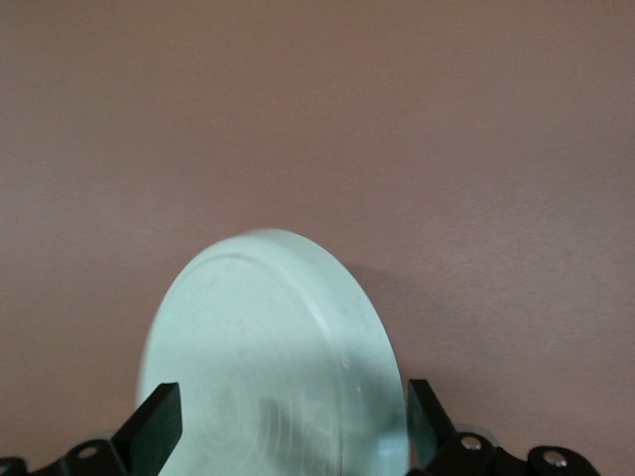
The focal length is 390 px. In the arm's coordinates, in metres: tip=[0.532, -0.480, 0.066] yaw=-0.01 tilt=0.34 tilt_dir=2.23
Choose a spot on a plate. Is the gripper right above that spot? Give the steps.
Plate: pixel (268, 334)
Where the gripper would land: (296, 387)
Error right in the image ≈ -0.009 m
Error up in the image ≈ 0.023 m
Image right, in the arm's axes = (cos(yaw), sin(yaw)) = (cos(-0.01), sin(-0.01)) = (1.000, -0.010)
Image up, in the arm's axes = (-sin(yaw), cos(yaw)) = (0.010, 1.000)
Move = error right * image right + error up * image up = -0.009 * (1.000, -0.010) + 0.023 * (0.010, 1.000) = (-0.009, 0.023) m
Target = tip + move = (0.532, -0.480) + (-0.009, 0.023) = (0.523, -0.457) m
Distance to move = sqrt((-0.009)^2 + 0.023^2) = 0.025 m
Lined up (within 0.02 m)? 0.025 >= 0.02, so no
